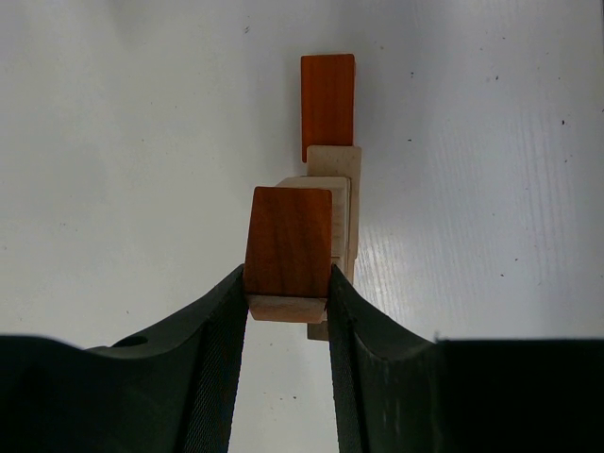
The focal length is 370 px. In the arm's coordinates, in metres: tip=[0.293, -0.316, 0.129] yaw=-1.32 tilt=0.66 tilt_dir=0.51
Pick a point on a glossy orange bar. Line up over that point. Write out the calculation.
Glossy orange bar: at (327, 104)
Going straight down, the gripper lands at: (286, 271)
Error right in the image ~ 0.004 m
Error up in the image ~ 0.070 m
Image right, in the arm's axes = (cos(yaw), sin(yaw)) = (cos(-1.32), sin(-1.32)) = (0.248, -0.969)
Image up, in the arm's axes = (-sin(yaw), cos(yaw)) = (0.969, 0.248)
Move = error right * image right + error up * image up = 0.004 * (0.248, -0.969) + 0.070 * (0.969, 0.248) = (0.069, 0.013) m
New position = tip + move = (0.293, -0.316) + (0.069, 0.013) = (0.362, -0.303) m
Length of the move = sqrt(0.069**2 + 0.013**2) = 0.070 m
Lined up already (within 0.02 m)? 0.070 >= 0.02, so no
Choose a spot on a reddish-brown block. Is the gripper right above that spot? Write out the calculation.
Reddish-brown block: at (288, 241)
Going straight down, the gripper lands at: (286, 271)
Error right in the image ~ 0.004 m
Error up in the image ~ 0.016 m
Image right, in the arm's axes = (cos(yaw), sin(yaw)) = (cos(-1.32), sin(-1.32)) = (0.248, -0.969)
Image up, in the arm's axes = (-sin(yaw), cos(yaw)) = (0.969, 0.248)
Move = error right * image right + error up * image up = 0.004 * (0.248, -0.969) + 0.016 * (0.969, 0.248) = (0.016, 0.000) m
New position = tip + move = (0.293, -0.316) + (0.016, 0.000) = (0.309, -0.316) m
Length of the move = sqrt(0.016**2 + 0.000**2) = 0.016 m
Lined up (within 0.02 m)? 0.016 < 0.02, so yes
